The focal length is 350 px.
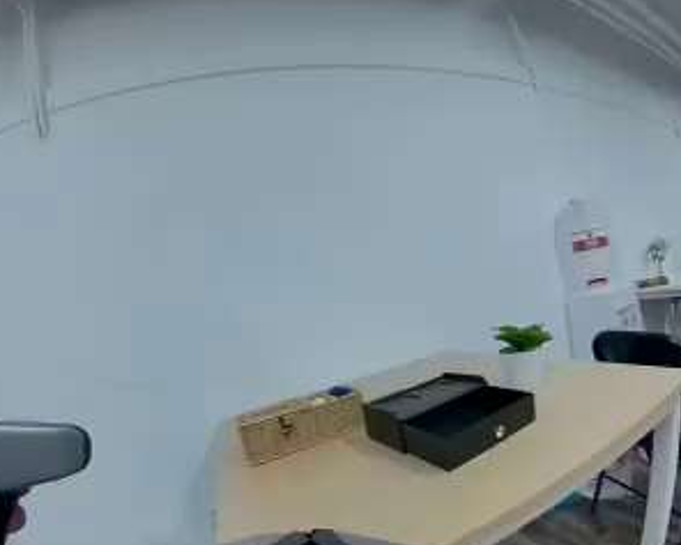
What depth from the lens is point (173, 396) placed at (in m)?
1.120

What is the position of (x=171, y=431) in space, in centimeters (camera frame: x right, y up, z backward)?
(-62.6, -55.8, -108.9)

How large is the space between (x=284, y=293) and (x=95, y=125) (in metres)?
1.037

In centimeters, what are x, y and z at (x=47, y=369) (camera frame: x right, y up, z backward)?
(-107.4, -29.2, -99.1)

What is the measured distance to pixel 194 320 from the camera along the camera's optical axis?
3.942ft

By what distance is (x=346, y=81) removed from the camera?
63.45 inches

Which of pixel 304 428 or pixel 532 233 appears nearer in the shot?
pixel 304 428

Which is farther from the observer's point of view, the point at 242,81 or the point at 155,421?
the point at 242,81

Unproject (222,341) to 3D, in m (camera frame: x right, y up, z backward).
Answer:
(-0.438, -0.243, -1.219)

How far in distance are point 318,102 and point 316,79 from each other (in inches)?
4.99

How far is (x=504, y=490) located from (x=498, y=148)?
1868mm

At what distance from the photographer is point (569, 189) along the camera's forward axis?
201.5 cm

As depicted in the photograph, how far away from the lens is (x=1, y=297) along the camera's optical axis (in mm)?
990

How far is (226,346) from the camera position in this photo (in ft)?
4.003

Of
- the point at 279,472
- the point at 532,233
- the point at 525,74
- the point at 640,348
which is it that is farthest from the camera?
the point at 525,74

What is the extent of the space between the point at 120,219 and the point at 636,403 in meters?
1.602

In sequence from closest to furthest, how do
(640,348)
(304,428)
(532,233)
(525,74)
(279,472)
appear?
(279,472)
(304,428)
(640,348)
(532,233)
(525,74)

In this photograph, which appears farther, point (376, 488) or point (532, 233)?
point (532, 233)

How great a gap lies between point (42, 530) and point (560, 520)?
7.199 ft

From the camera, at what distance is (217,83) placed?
1414 millimetres

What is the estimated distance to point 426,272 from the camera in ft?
5.125

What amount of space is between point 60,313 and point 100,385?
0.305 metres

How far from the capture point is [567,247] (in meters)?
1.816
